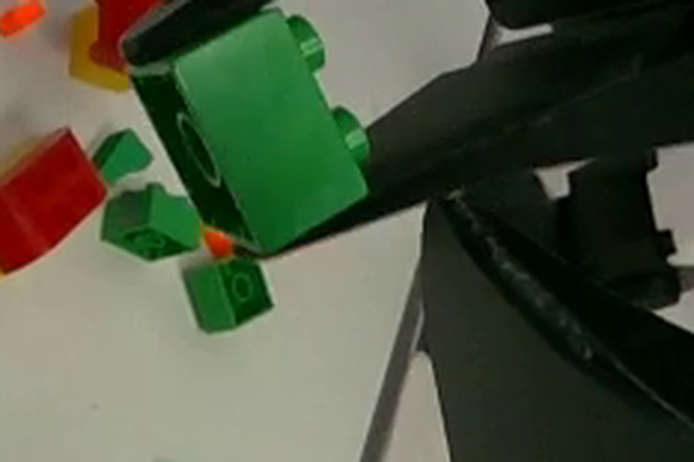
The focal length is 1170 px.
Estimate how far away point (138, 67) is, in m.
0.185
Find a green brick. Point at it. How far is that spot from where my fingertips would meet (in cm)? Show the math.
Where the fingertips would meet: pixel (149, 211), depth ≈ 14.9 cm
Green brick: pixel (269, 162), depth ≈ 17.2 cm
Ahead = object depth − fingertip depth = 17.2 − 14.9 = 2.3 cm
Right of the fingertips ≈ 1.7 cm
Down from the fingertips ≈ -0.5 cm
Straight-line distance = √(ahead² + right² + down²) = √(2.3² + 1.7² + (-0.5)²) = 2.9 cm
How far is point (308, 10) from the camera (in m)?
0.689
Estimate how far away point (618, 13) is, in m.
0.210
